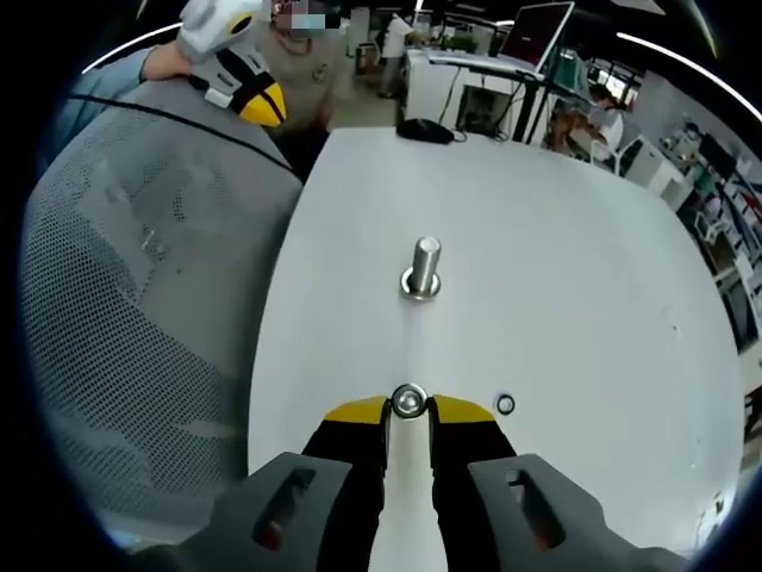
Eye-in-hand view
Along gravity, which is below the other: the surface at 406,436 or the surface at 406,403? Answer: the surface at 406,436
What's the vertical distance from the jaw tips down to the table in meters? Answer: 0.072m
